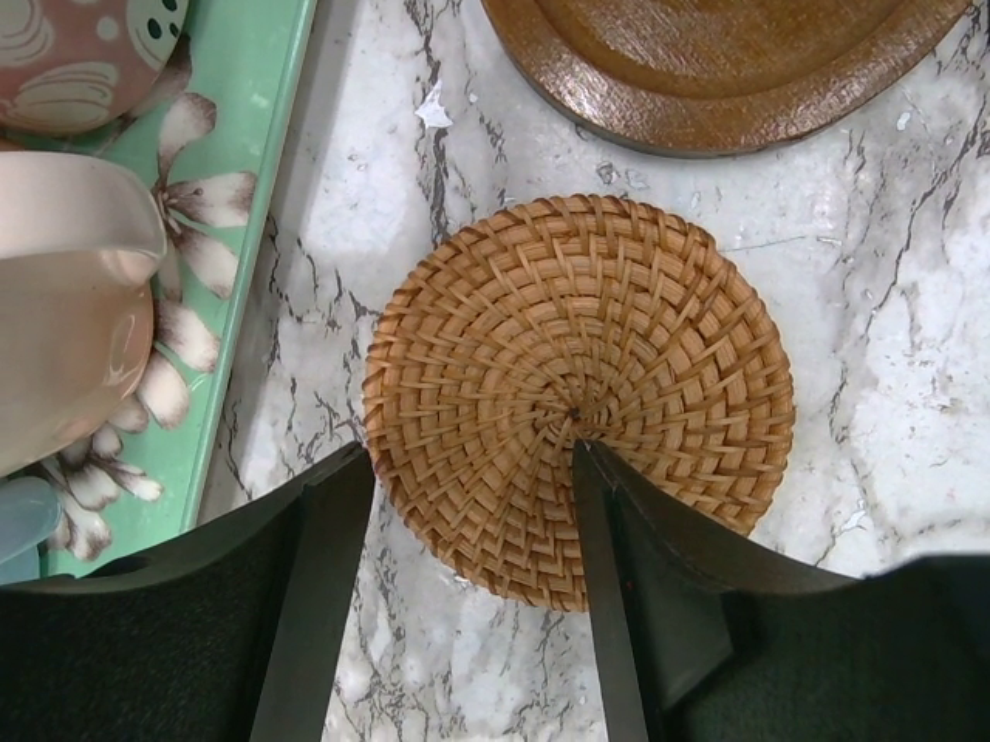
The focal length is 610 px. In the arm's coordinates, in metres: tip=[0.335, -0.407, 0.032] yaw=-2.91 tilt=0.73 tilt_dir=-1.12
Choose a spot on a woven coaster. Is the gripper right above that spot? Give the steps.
Woven coaster: pixel (573, 317)
Where the gripper would land: (477, 446)
Offset right in the picture ≈ 0.023 m
Offset up in the picture ≈ 0.034 m
Picture right, in the arm's axes = (cos(yaw), sin(yaw)) = (cos(-2.91), sin(-2.91)) = (-0.973, -0.230)
Picture up, in the arm's axes = (-sin(yaw), cos(yaw)) = (0.230, -0.973)
Move = offset right × picture right + offset up × picture up = 0.023 × (-0.973, -0.230) + 0.034 × (0.230, -0.973) = (-0.015, -0.038) m
New position = tip + move = (0.335, -0.407) + (-0.015, -0.038) = (0.320, -0.445) m
Length of the move = √((-0.015)² + (-0.038)²) = 0.041 m
Lined up (within 0.02 m)? 0.041 ≥ 0.02, so no
